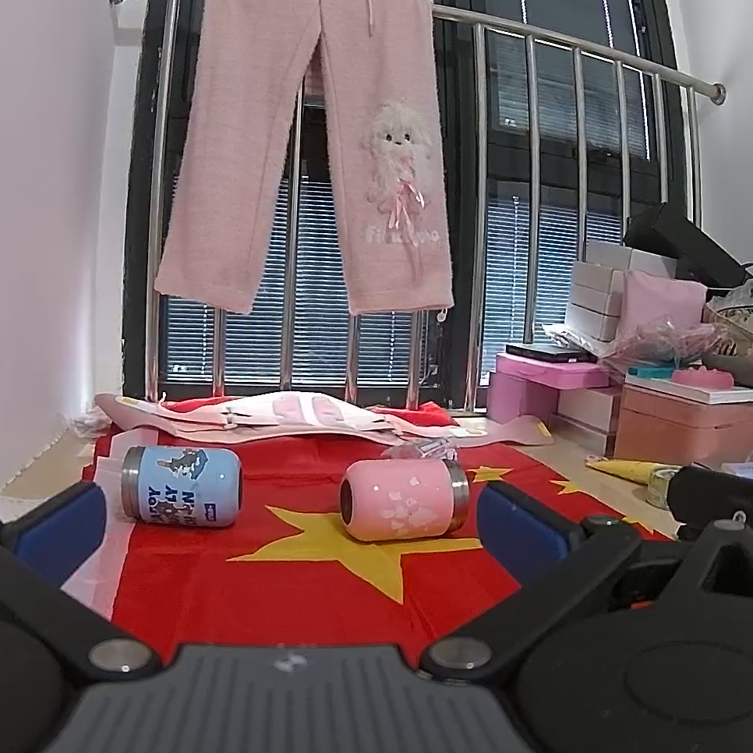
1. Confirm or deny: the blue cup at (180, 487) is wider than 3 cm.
yes
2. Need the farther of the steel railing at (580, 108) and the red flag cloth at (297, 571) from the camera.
steel railing
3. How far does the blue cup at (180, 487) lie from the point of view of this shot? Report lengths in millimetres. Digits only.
521
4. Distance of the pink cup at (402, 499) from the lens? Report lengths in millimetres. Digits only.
505
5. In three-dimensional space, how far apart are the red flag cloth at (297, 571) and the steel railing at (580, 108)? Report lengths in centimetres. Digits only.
111.5
